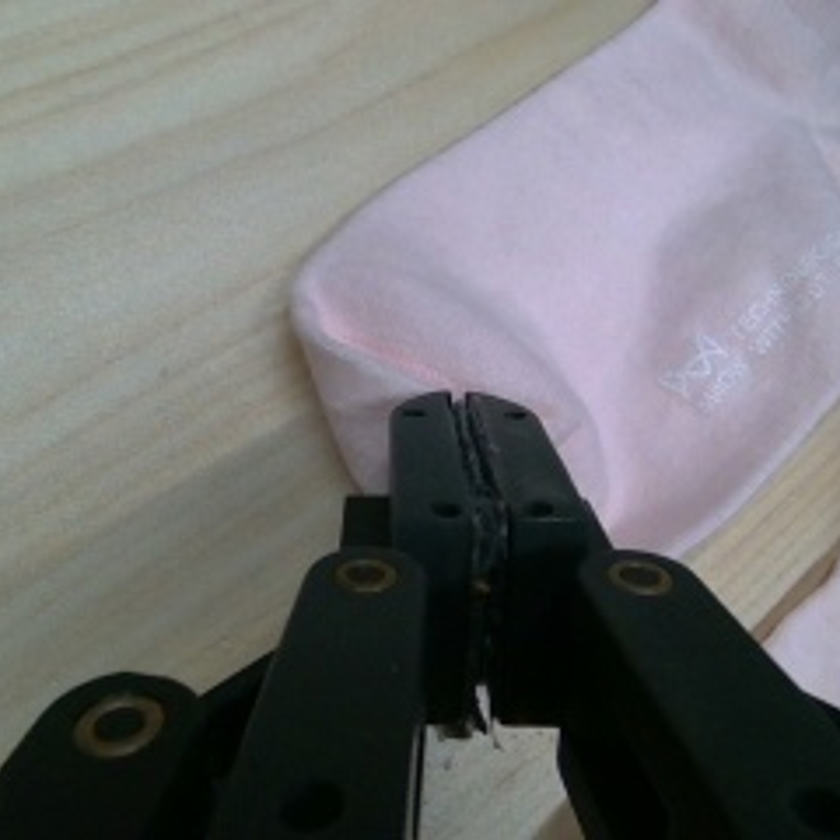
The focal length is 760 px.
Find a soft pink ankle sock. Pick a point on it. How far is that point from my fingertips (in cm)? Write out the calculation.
Where the fingertips would meet: pixel (457, 470), depth: about 11.4 cm
Soft pink ankle sock: pixel (645, 267), depth: about 13.0 cm
Forward = object depth - fingertip depth = 13.0 - 11.4 = 1.6 cm
Right of the fingertips: about 3.4 cm
Down from the fingertips: about -3.4 cm
Total distance = sqrt(forward^2 + right^2 + down^2) = sqrt(1.6^2 + 3.4^2 + (-3.4)^2) = 5.1 cm
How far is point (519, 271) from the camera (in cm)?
11.7
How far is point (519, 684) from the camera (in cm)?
7.7
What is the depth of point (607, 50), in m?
0.149
